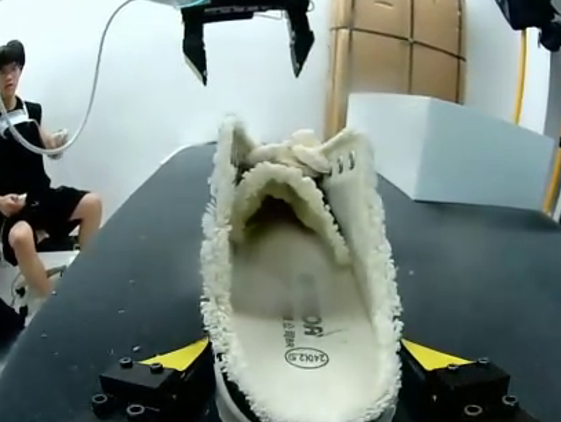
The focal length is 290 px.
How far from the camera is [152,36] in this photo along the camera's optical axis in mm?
1260

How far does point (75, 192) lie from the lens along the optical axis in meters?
1.124

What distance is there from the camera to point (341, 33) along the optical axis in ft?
4.106

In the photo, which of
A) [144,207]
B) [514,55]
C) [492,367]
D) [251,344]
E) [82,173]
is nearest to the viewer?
[492,367]

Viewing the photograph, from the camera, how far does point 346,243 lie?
14.6 cm

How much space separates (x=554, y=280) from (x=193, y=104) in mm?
1583

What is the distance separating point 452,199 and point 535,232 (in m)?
0.138

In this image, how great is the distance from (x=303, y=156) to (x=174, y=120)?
57.65 inches

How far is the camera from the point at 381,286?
0.106m

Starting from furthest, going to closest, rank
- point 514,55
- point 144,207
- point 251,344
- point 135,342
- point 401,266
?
point 514,55 > point 144,207 > point 401,266 > point 135,342 > point 251,344

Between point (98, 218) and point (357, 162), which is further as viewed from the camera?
point (98, 218)

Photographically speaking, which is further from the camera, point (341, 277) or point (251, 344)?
point (341, 277)

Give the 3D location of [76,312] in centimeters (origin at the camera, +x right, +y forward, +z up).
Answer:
(-13.6, 14.8, -6.1)

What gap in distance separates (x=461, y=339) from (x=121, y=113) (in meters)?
1.731

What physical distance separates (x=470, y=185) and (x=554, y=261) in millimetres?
172

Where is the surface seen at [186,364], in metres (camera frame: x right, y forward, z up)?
(-0.033, 0.084, -0.050)

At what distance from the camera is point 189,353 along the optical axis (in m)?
0.094

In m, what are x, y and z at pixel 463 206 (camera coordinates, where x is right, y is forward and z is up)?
(0.260, 0.357, 0.013)

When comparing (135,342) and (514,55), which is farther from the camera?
(514,55)

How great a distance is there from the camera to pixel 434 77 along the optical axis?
133.6 cm

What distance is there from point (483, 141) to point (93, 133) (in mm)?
1789

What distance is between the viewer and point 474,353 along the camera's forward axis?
0.405 ft

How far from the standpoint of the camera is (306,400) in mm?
83
